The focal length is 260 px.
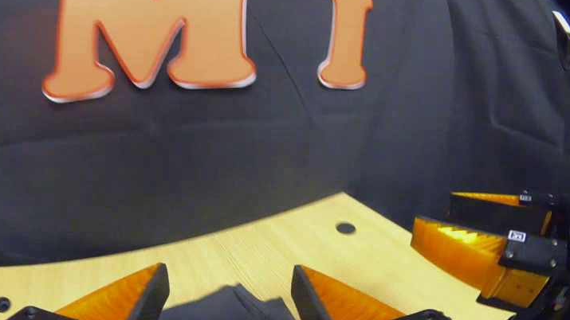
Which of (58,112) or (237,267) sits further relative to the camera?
(237,267)

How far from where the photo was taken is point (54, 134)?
0.287m

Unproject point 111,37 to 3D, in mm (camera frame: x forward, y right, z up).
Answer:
(284, -255, 225)

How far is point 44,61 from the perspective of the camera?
0.763 feet

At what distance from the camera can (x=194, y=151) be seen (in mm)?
466

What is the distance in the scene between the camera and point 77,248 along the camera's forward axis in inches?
15.27

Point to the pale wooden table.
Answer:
[273, 257]

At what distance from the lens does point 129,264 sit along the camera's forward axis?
1.430 feet

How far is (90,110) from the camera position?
313mm

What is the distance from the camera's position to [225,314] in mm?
401

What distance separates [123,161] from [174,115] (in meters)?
0.132

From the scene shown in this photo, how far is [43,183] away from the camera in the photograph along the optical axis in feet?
0.994

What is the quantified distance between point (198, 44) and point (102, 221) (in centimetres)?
42.9

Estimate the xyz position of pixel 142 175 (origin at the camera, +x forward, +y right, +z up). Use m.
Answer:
(0.418, -0.262, -0.032)

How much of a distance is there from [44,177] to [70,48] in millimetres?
264

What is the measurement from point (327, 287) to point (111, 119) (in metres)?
0.408

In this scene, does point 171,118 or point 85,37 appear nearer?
point 85,37
